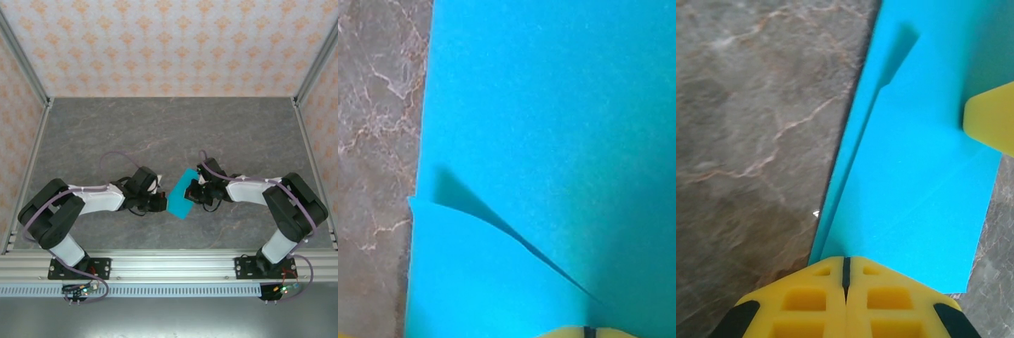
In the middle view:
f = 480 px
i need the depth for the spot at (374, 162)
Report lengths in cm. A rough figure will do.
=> The spot at (374, 162) sits about 14 cm away.
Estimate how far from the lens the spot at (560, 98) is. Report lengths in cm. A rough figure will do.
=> Close to 8 cm.
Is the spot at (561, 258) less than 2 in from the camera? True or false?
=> False
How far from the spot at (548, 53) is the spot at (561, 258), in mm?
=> Approximately 39 mm.
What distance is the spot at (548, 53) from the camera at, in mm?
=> It's roughly 80 mm from the lens.
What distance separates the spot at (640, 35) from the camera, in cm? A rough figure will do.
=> Around 7 cm.
